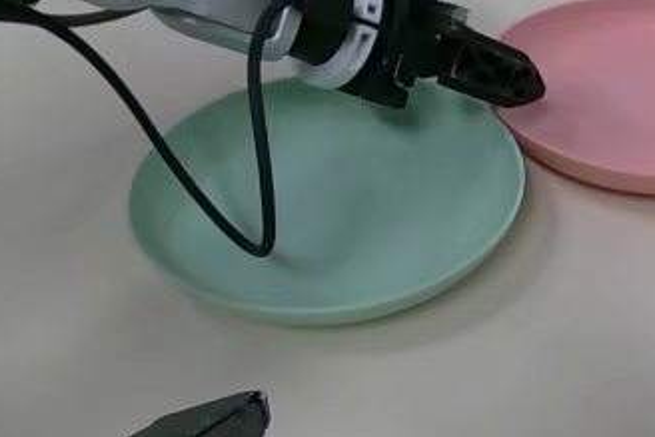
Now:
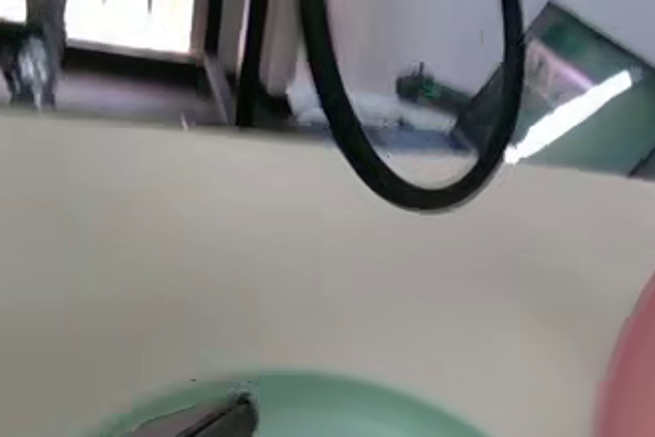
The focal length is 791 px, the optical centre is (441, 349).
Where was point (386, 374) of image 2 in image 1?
hidden
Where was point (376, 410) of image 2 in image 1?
[298, 102]
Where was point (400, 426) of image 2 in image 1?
[320, 108]
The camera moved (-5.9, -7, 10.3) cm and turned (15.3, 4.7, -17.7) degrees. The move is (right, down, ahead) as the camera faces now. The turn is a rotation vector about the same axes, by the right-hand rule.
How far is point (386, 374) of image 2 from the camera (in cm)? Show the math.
In image 1: hidden, so can't triangulate
Depth by eye ≈ 37.9 cm
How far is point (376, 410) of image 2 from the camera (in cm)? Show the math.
In image 1: (298, 102)
Lens distortion: small
Corrected for the turn = (298, 102) rotated by (-15.3, -4.7, 17.7) degrees = (288, 276)
Parallax in y = 276 - 410 = -134 px
Pixels from centre = 276 - 349 = -73 px
Depth = (focal length * move down - pixels from centre * move ahead) / parallax = (791 * (-7) - (-73) * 10.3) / (-134) = (-5537 - (-751.9)) / (-134) = -4785.1 / (-134) = 35.7 cm
